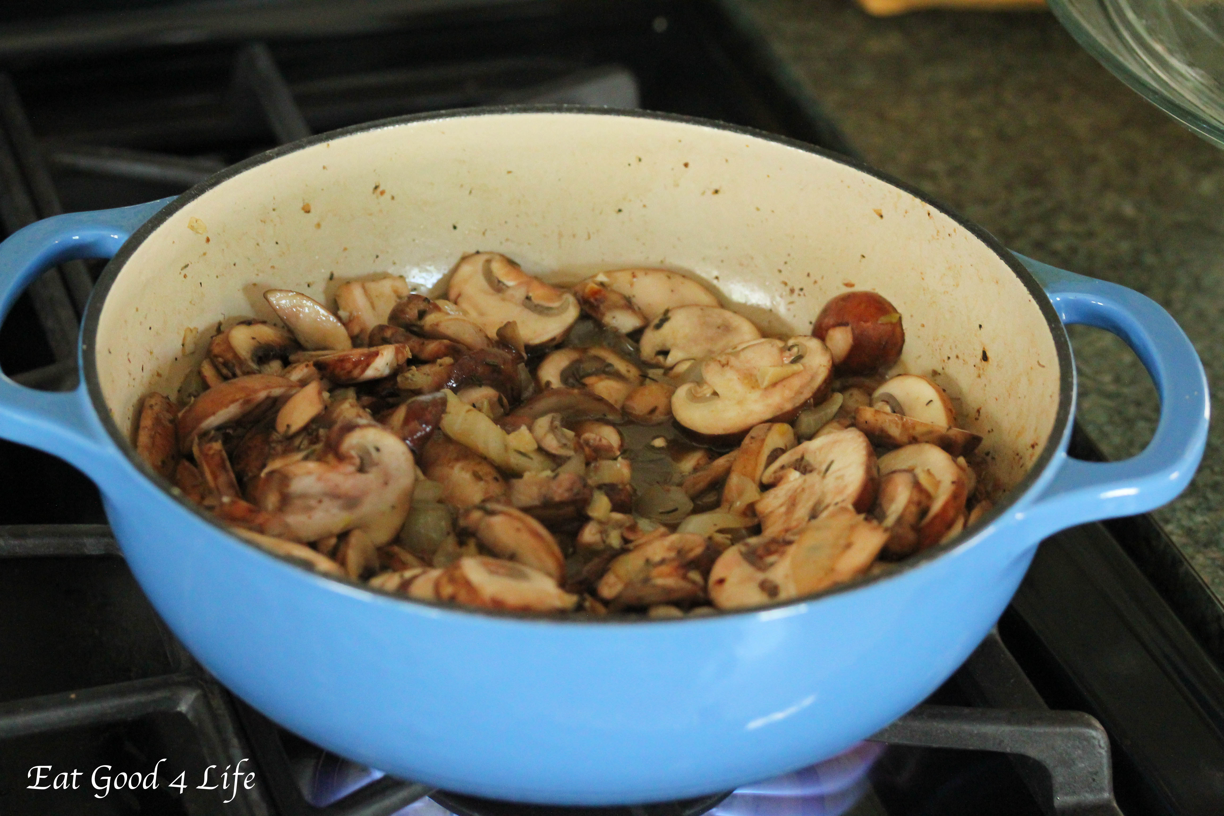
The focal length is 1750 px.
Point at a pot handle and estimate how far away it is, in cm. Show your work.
Pixel: (1175, 406)
Edges: (1124, 286), (1129, 514)
Size in pixels = √((1129 − 1124)² + (514 − 286)²) = 228 px
True size ≈ 5.5 cm
Distance = focal length × true size / size in pixels = 1750 × 5.5 / 228 = 42.2 cm
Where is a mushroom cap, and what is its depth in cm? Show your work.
Pixel: (745, 389)
Edges: (673, 415), (829, 355)
Size in pixels = √((829 − 673)² + (415 − 355)²) = 167 px
True size ≈ 4.9 cm
Distance = focal length × true size / size in pixels = 1750 × 4.9 / 167 = 51.3 cm
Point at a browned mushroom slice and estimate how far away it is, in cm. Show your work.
Pixel: (344, 486)
Edges: (262, 508), (414, 465)
Size in pixels = √((414 − 262)² + (508 − 465)²) = 158 px
True size ≈ 4.0 cm
Distance = focal length × true size / size in pixels = 1750 × 4.0 / 158 = 44.3 cm
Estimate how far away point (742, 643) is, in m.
0.373
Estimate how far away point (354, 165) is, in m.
0.534
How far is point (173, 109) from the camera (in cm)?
71.7
